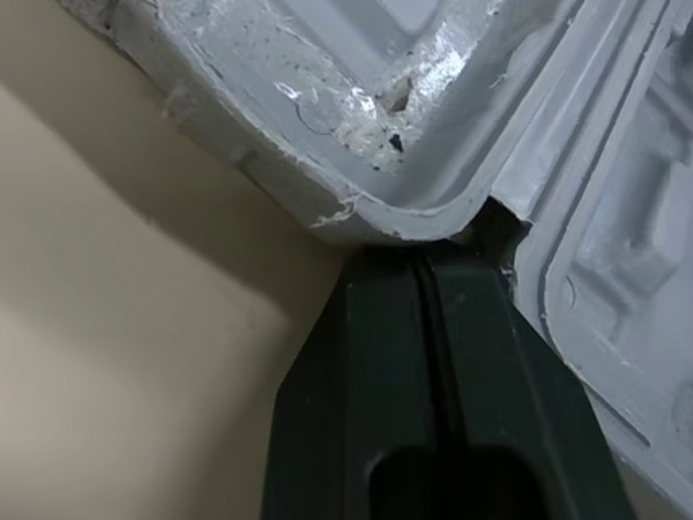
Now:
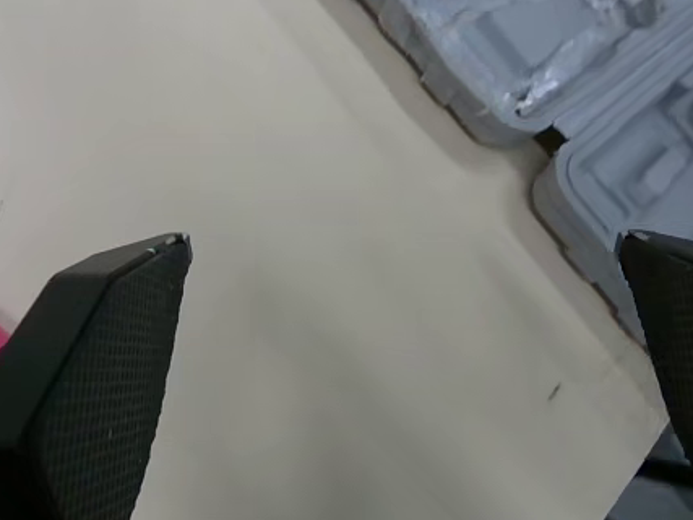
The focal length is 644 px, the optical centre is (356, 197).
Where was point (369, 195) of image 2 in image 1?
[43, 476]
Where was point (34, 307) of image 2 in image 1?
on the gripper
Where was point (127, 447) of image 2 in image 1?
on the gripper
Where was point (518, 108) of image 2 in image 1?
[396, 132]
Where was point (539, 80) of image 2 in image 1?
[427, 58]
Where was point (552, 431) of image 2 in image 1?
out of view
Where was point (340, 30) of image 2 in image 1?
out of view
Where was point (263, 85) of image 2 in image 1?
out of view
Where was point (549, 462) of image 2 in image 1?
out of view
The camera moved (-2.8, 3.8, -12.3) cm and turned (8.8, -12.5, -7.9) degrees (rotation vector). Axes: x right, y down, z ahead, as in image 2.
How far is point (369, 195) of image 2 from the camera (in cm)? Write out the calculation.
In image 1: (43, 476)
Lens distortion: small
Without the rotation = (43, 476) rotated by (-8.8, 12.5, 7.9) degrees = (146, 535)
Shift in y = 535 - 195 = 340 px
Pixels from centre = 535 - 197 = 338 px
Depth = (focal length * move down - pixels from centre * move ahead) / shift = (644 * 3.8 - 338 * (-12.3)) / 340 = (2447.2 - (-4157.4)) / 340 = 6604.6 / 340 = 19.4 cm
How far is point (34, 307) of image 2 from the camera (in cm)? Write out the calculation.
In image 1: it moves with the camera, so can't triangulate
Depth: about 7.1 cm
